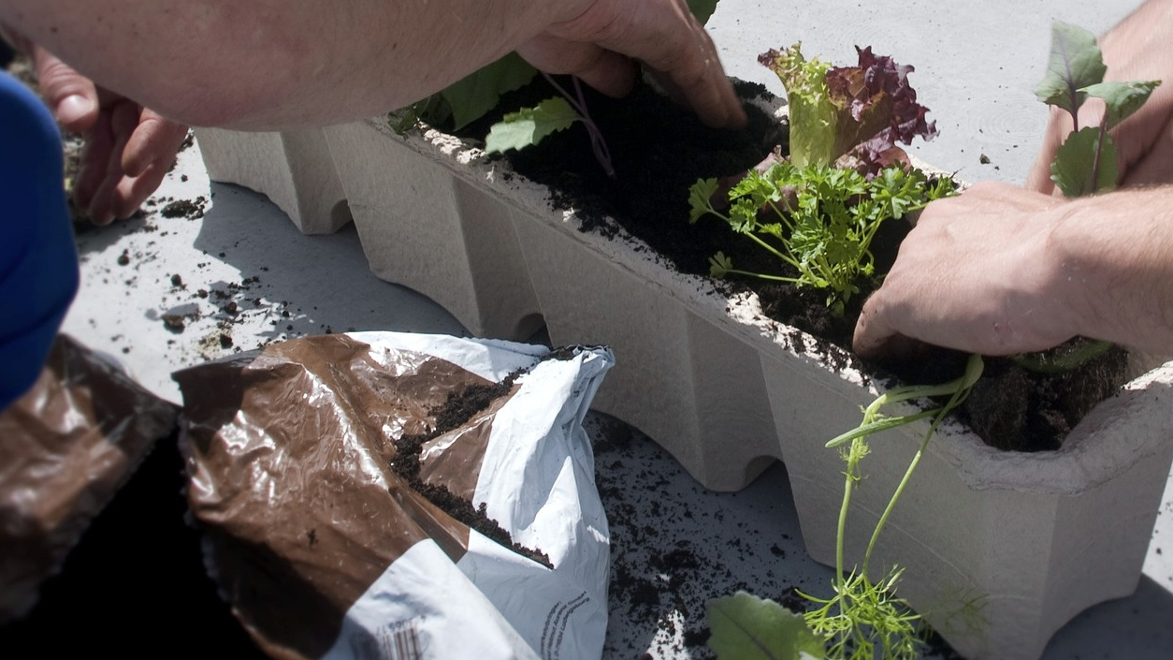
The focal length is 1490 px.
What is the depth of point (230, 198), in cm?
149.1
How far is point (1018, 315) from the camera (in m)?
0.854
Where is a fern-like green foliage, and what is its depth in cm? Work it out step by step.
Position in the image: (817, 219)
Opposite edges: (692, 221), (953, 191)
Span in pixels = sqrt((953 - 692)**2 + (221 - 191)**2) = 263 px
Actual span ~ 18.0 cm
Depth = focal length * actual span / span in pixels = 1490 * 18.0 / 263 = 102.0 cm
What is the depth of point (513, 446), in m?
1.046
